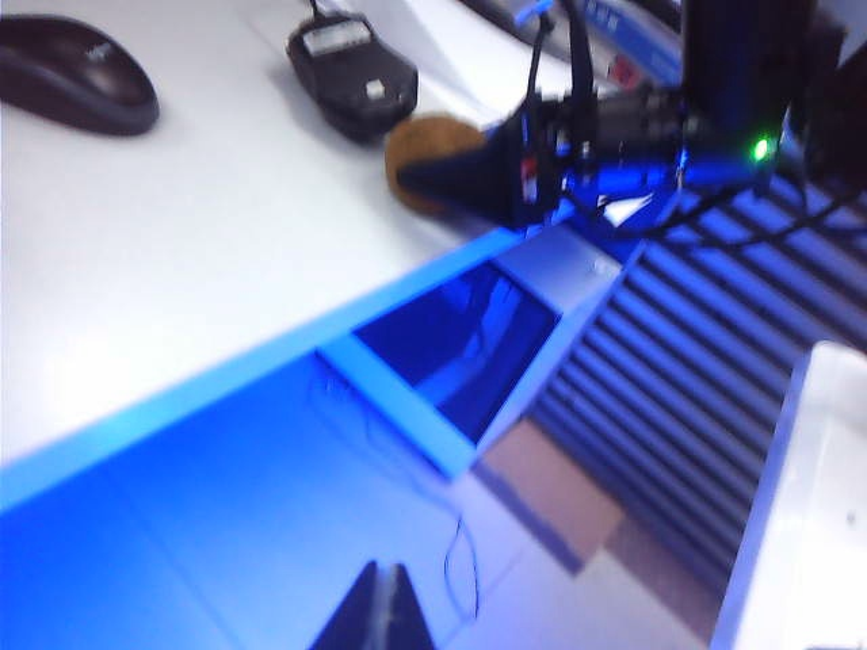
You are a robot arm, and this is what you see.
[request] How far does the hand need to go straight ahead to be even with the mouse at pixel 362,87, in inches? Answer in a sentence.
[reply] Ignoring sideways offset, the mouse at pixel 362,87 is ahead of the fingertips along the approach axis by 14 inches.
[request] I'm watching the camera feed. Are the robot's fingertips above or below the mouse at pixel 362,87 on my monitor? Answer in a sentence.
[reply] In the picture, the robot's fingertips are below the mouse at pixel 362,87.
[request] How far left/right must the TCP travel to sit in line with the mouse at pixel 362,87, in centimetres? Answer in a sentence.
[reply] In the left-right direction, the mouse at pixel 362,87 is displaced from the claw by 5 centimetres left.
